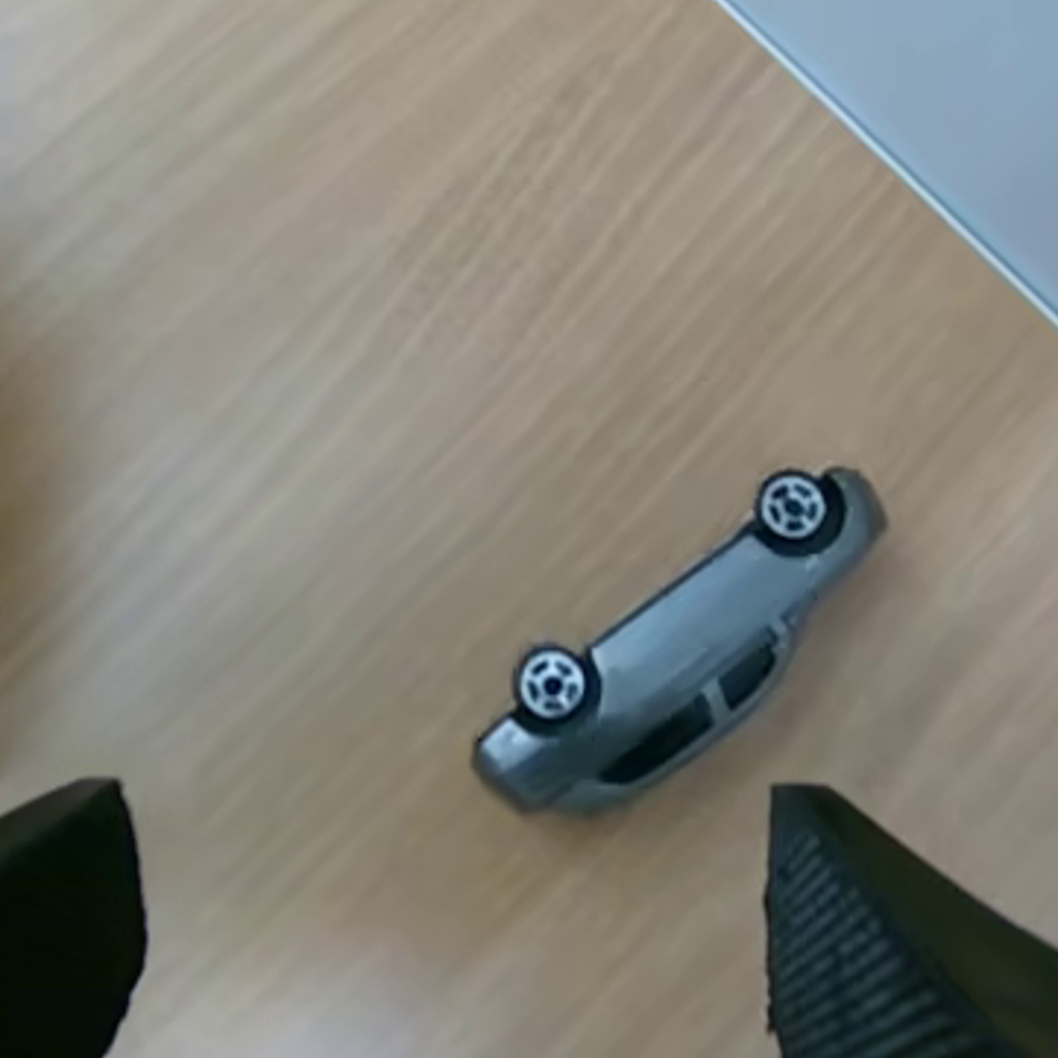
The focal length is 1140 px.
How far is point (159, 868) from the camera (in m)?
0.17
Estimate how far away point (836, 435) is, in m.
0.18
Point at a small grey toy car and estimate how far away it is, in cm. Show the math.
Pixel: (608, 719)
Endpoints: (494, 789), (881, 510)
Size in the image = sqrt((881 - 494)^2 + (789 - 510)^2) = 477 px
True size: about 6.6 cm
Distance from the camera = focal length * true size / size in the image = 1140 * 6.6 / 477 = 15.8 cm
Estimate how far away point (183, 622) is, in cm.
17.0
